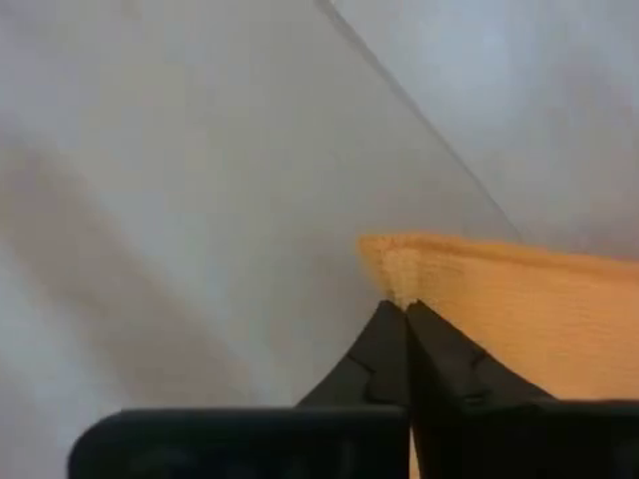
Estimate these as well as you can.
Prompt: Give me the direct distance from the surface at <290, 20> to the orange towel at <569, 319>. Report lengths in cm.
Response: 11.3cm

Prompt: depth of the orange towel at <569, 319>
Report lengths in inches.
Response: 4.5in

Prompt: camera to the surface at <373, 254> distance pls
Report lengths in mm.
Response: 122mm

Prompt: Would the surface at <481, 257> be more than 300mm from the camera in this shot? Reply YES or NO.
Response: NO

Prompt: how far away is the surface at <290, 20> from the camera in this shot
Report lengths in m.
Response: 0.121m

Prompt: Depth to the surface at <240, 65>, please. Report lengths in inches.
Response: 4.9in

